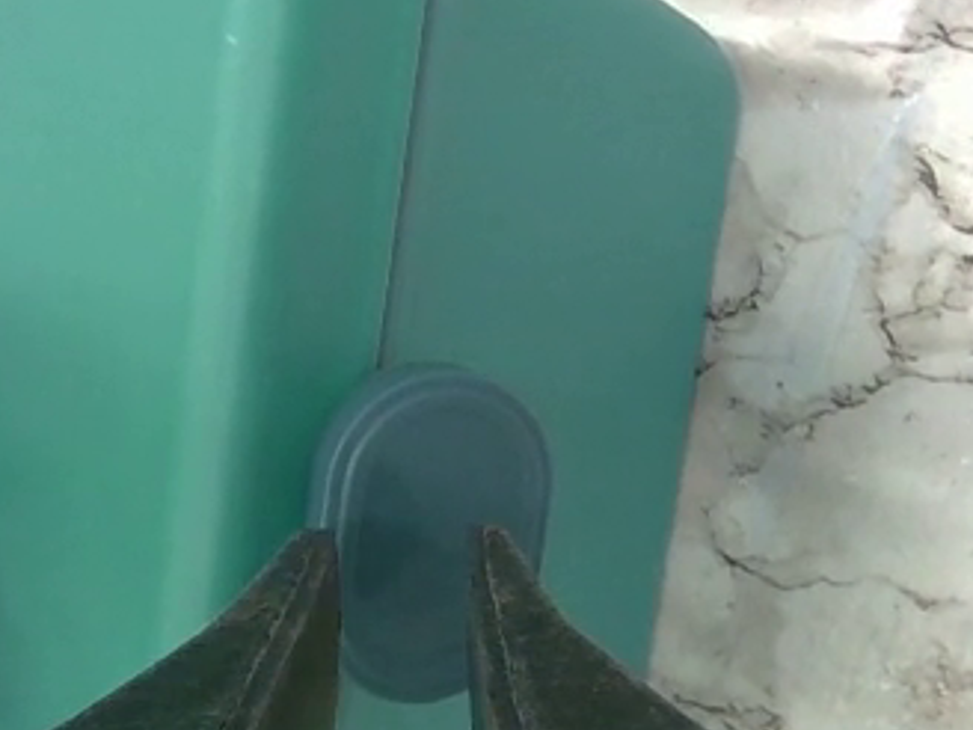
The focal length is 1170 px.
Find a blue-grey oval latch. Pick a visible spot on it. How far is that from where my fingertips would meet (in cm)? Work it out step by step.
Where the fingertips would meet: pixel (399, 558), depth ≈ 14.9 cm
Blue-grey oval latch: pixel (428, 458), depth ≈ 16.3 cm
Ahead = object depth - fingertip depth = 16.3 - 14.9 = 1.4 cm
Right of the fingertips ≈ 0.4 cm
Down from the fingertips ≈ -1.2 cm
Distance = √(ahead² + right² + down²) = √(1.4² + 0.4² + (-1.2)²) = 1.9 cm
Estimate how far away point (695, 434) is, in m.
0.280
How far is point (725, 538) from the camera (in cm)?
27.5
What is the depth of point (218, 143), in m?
0.154
